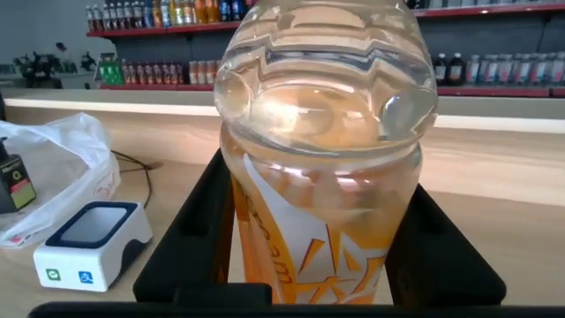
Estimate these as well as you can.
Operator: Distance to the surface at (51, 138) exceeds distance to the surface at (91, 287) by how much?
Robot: 16.5 cm
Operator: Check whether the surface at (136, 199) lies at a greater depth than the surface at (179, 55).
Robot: No
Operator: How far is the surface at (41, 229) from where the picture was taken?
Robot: 47.4 cm
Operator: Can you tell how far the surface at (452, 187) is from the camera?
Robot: 53.1 cm
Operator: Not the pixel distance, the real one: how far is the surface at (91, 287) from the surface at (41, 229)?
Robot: 19.4 cm
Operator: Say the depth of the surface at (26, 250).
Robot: 46.2 cm
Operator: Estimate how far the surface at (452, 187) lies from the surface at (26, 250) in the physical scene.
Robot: 72.9 cm
